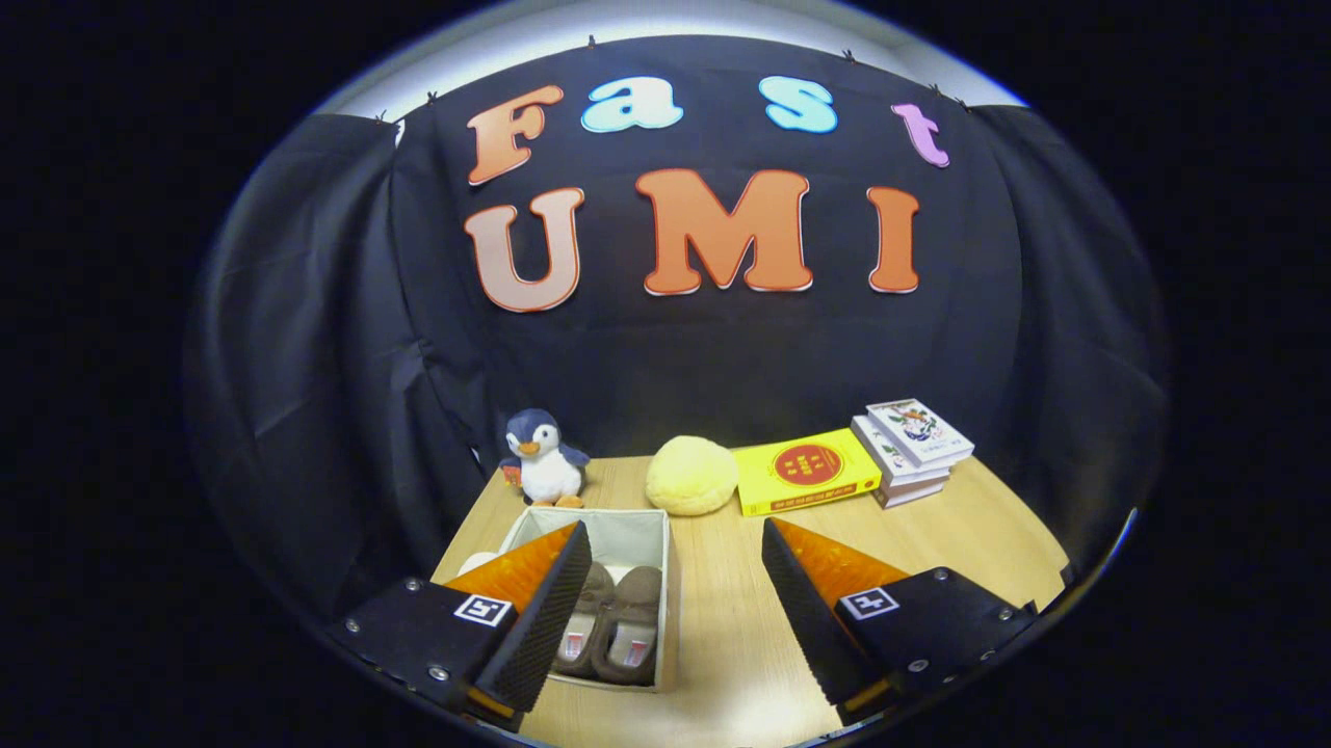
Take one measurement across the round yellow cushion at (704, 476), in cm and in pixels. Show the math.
Real span ≈ 15.5 cm
Endpoints: (646, 473), (739, 479)
Apparent span = sqrt((739 - 646)^2 + (479 - 473)^2) = 93 px
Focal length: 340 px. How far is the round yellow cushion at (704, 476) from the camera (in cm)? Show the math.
Distance = focal length * real span / apparent span = 340 * 15.5 / 93 = 56.7 cm
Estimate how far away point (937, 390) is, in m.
0.76
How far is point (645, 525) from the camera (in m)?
0.39
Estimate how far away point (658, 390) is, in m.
0.79
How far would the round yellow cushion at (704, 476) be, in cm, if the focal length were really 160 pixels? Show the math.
Distance = focal length * real span / apparent span = 160 * 15.5 / 93 = 26.7 cm
